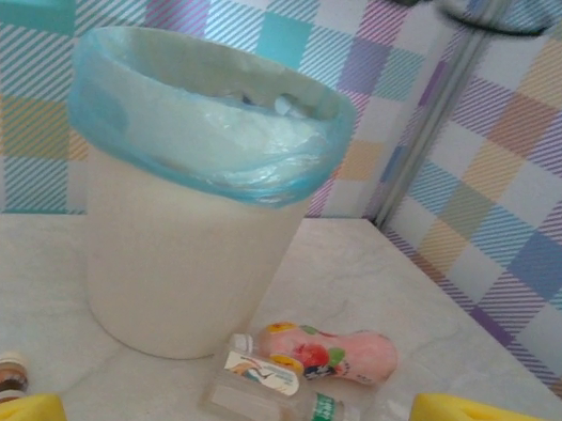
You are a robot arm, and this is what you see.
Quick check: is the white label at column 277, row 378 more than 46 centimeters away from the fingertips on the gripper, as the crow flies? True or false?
false
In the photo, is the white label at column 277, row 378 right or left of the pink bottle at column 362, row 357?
left
